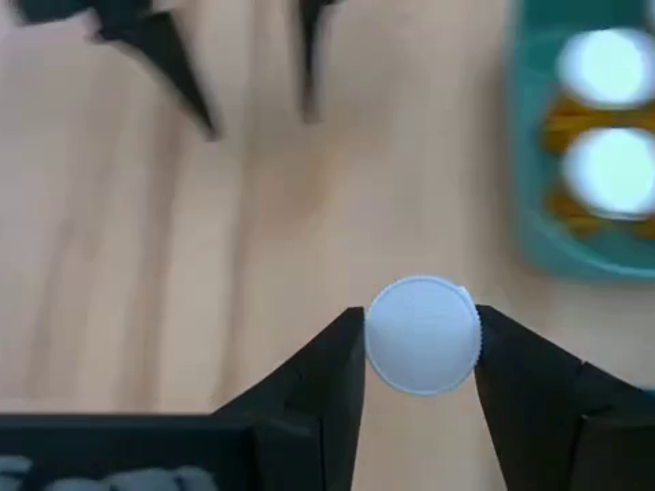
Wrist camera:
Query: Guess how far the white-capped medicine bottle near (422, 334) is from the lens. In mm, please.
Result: 93 mm
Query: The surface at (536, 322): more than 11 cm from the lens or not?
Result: yes
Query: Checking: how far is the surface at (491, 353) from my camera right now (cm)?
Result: 8.5 cm
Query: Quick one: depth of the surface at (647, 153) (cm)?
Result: 19.6 cm
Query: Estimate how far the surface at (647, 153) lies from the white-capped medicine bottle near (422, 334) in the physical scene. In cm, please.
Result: 17.9 cm
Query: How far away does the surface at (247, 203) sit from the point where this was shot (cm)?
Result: 28.7 cm
